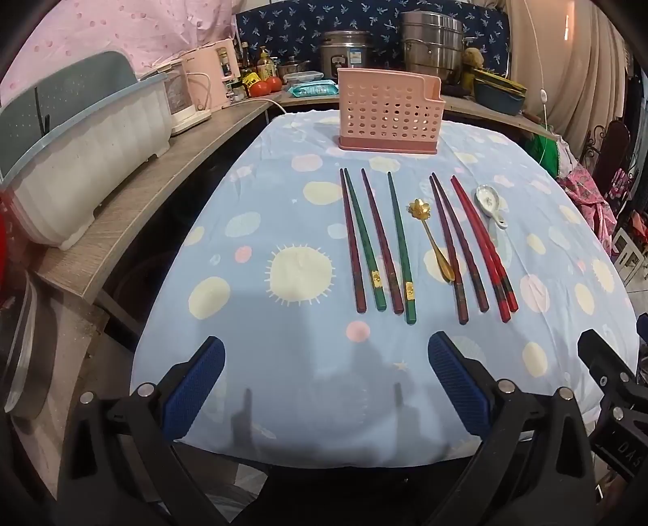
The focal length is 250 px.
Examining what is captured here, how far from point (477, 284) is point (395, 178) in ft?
0.65

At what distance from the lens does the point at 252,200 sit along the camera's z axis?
0.32m

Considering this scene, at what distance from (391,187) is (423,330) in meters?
0.21

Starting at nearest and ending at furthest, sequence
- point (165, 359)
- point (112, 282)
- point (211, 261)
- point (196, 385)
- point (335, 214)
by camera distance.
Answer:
1. point (196, 385)
2. point (165, 359)
3. point (211, 261)
4. point (335, 214)
5. point (112, 282)

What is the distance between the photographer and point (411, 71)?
74.9 cm

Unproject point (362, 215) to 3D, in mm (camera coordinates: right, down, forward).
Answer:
(45, -56, 289)

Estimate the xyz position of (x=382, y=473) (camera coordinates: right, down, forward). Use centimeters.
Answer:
(4.0, 14.3, 12.0)

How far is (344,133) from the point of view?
390 millimetres

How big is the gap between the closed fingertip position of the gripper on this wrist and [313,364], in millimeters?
64

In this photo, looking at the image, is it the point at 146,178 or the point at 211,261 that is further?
the point at 146,178

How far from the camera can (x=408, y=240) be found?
257 mm

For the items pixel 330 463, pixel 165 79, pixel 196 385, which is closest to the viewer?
pixel 196 385

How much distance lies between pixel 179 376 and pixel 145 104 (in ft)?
1.65

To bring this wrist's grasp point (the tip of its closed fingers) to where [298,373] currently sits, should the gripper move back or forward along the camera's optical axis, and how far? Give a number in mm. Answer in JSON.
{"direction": "forward", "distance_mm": 44}

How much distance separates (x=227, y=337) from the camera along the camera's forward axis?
0.20 metres

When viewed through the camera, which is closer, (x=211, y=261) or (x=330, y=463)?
(x=330, y=463)

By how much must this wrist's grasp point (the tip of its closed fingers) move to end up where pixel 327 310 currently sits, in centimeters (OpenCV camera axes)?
(0.2, 0.6, 8.0)

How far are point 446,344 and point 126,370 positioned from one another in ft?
1.33

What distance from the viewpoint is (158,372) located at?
17.5 centimetres

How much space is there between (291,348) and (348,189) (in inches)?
8.80

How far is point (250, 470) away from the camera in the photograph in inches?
5.11

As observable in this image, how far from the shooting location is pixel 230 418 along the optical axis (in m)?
0.15

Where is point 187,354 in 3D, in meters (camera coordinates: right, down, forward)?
(-0.122, 0.082, 0.187)

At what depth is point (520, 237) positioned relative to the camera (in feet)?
0.82

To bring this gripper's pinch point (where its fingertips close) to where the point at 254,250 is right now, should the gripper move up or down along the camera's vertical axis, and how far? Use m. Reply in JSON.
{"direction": "up", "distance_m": 0.048}

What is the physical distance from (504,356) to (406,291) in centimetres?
11.1
